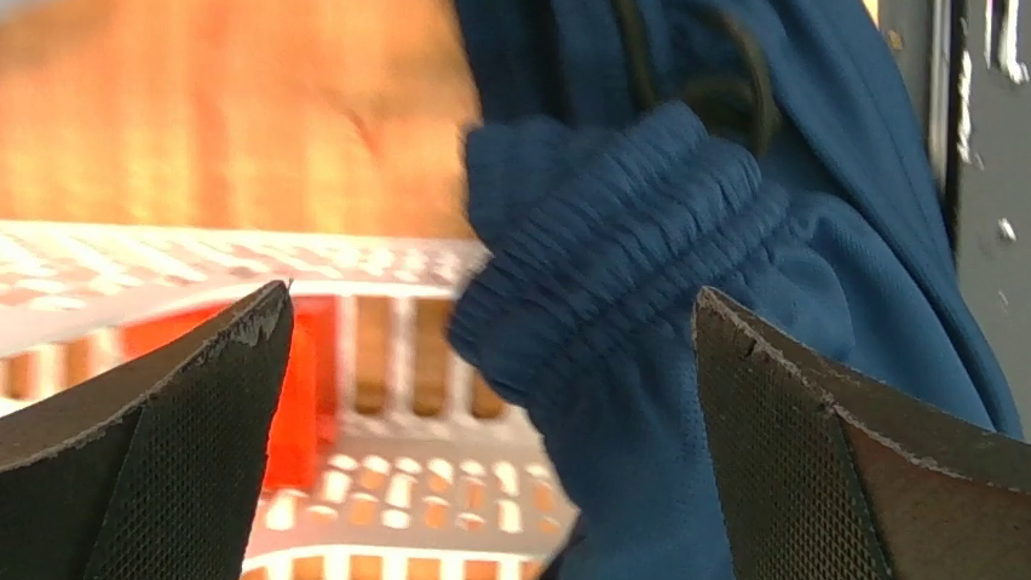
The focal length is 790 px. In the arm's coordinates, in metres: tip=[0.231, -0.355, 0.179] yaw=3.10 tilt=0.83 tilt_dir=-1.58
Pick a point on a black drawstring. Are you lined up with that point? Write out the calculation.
Black drawstring: at (729, 101)
Going straight down, the gripper lands at: (497, 276)
Offset right in the picture ≈ 0.073 m
Offset up in the picture ≈ 0.050 m
Picture right, in the arm's axes = (cos(yaw), sin(yaw)) = (cos(3.10), sin(3.10)) = (-0.999, 0.042)
Picture up, in the arm's axes = (-sin(yaw), cos(yaw)) = (-0.042, -0.999)
Move = offset right × picture right + offset up × picture up = 0.073 × (-0.999, 0.042) + 0.050 × (-0.042, -0.999) = (-0.075, -0.047) m
Goal = tip + move = (0.231, -0.355) + (-0.075, -0.047) = (0.156, -0.402) m
Distance to move = √((-0.075)² + (-0.047)²) = 0.089 m
Lined up (within 0.02 m)? 0.089 ≥ 0.02, so no
